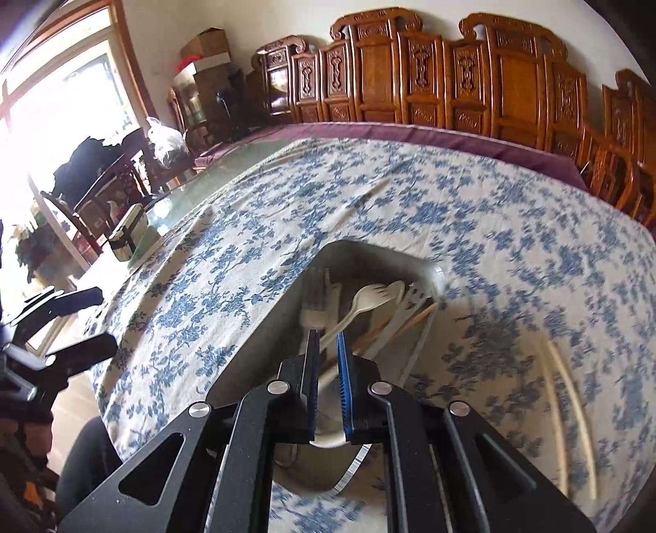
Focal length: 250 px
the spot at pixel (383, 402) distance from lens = 73 mm
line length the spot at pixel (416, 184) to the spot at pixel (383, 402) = 411 mm
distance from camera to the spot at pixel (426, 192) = 379 mm
